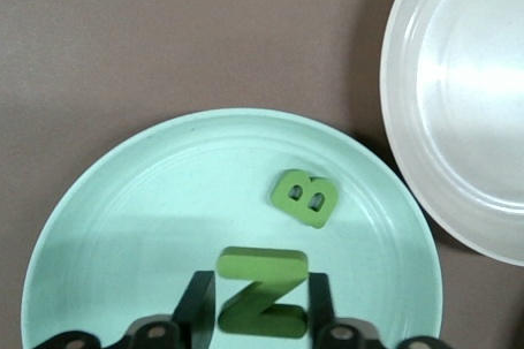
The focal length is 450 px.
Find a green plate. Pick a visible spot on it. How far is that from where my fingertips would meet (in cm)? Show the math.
Where the fingertips would meet: at (260, 310), depth ~ 16.4 cm
Green plate: at (181, 191), depth ~ 22.1 cm
Forward = object depth - fingertip depth = 22.1 - 16.4 = 5.7 cm
Right of the fingertips ~ -4.3 cm
Down from the fingertips ~ -3.8 cm
Straight-line distance = sqrt(forward**2 + right**2 + down**2) = sqrt(5.7**2 + (-4.3)**2 + (-3.8)**2) = 8.1 cm
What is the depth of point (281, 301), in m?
0.230
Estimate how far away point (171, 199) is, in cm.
22.1
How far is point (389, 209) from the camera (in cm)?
22.1
